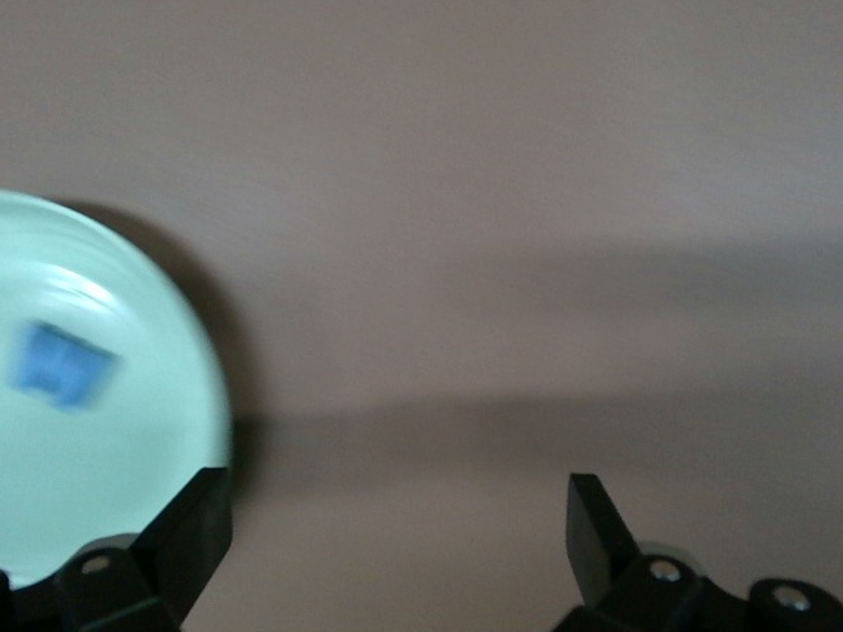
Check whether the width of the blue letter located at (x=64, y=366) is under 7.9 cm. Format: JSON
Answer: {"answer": true}
